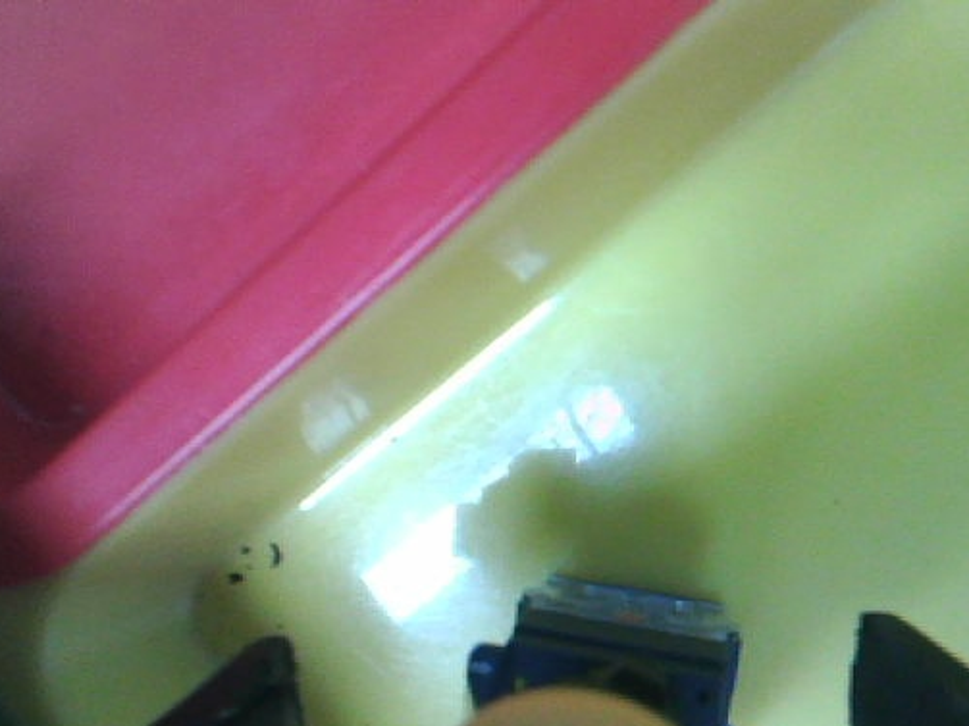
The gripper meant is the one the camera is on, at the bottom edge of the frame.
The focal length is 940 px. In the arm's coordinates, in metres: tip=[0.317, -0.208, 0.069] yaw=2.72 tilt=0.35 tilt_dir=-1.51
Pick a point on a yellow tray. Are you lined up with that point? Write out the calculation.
Yellow tray: at (813, 345)
Spot straight below the gripper: (583, 698)
Gap right in the picture ≈ 0.033 m
Gap up in the picture ≈ 0.044 m
Picture right, in the arm's axes = (cos(yaw), sin(yaw)) = (cos(2.72), sin(2.72)) = (-0.912, 0.409)
Picture up, in the arm's axes = (-sin(yaw), cos(yaw)) = (-0.409, -0.912)
Move = gap right · picture right + gap up · picture up = 0.033 · (-0.912, 0.409) + 0.044 · (-0.409, -0.912) = (-0.048, -0.027) m
Goal = tip + move = (0.317, -0.208) + (-0.048, -0.027) = (0.269, -0.235) m
Length of the move = √((-0.048)² + (-0.027)²) = 0.055 m
Lined up (within 0.02 m)? 0.055 ≥ 0.02, so no
